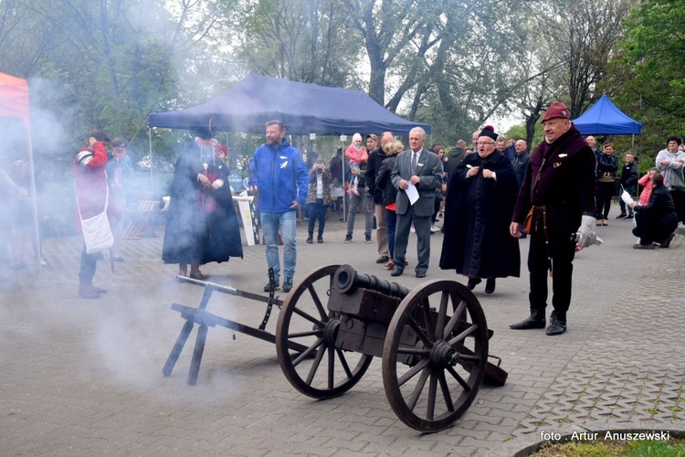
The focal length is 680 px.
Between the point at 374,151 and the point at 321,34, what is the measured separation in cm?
506

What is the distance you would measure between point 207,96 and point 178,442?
192 inches

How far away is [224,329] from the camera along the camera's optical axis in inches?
264

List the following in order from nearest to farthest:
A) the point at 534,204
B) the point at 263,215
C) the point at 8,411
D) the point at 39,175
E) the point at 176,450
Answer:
the point at 176,450, the point at 8,411, the point at 534,204, the point at 263,215, the point at 39,175

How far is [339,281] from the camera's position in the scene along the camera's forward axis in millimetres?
4188

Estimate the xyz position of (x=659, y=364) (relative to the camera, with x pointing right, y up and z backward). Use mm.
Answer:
(2458, -1051, -5250)

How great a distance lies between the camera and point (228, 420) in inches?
164

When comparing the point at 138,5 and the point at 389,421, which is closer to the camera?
the point at 389,421

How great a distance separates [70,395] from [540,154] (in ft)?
14.7

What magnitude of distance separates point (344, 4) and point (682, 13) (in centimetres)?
2013

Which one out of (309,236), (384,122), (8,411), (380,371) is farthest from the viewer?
(384,122)

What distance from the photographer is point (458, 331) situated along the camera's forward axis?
14.4ft

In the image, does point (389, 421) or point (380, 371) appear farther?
point (380, 371)

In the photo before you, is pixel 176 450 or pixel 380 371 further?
pixel 380 371

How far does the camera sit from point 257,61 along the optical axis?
40.4ft

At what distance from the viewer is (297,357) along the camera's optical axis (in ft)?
14.9

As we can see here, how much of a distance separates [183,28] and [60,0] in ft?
3.42

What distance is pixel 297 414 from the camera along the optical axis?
429cm

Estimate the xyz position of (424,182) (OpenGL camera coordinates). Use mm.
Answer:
(1129, 637, -9359)

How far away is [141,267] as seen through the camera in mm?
10867

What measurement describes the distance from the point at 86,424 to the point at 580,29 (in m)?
35.7

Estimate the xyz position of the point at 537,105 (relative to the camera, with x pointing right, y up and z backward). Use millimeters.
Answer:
(11777, 7419, -40938)

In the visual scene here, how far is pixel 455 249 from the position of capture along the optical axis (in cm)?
822
